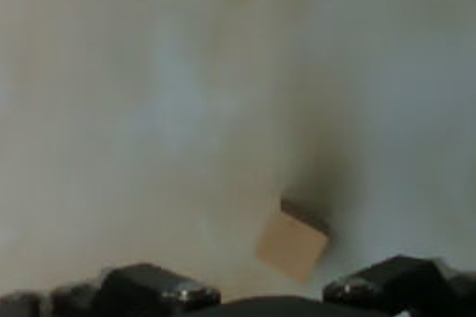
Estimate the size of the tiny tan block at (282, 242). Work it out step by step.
Actual size ≈ 2.2 cm
Endpoints: (262, 232), (317, 260)
Apparent size = √((317 − 262)² + (260 − 232)²) = 62 px
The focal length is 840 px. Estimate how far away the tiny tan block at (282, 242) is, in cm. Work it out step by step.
Distance = focal length × actual size ÷ apparent size = 840 × 2.2 ÷ 62 = 29.8 cm
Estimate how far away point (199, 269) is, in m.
0.31
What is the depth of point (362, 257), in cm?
30.7
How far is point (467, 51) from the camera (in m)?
0.30
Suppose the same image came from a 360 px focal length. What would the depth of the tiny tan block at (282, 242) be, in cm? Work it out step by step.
Distance = focal length × actual size ÷ apparent size = 360 × 2.2 ÷ 62 = 12.8 cm
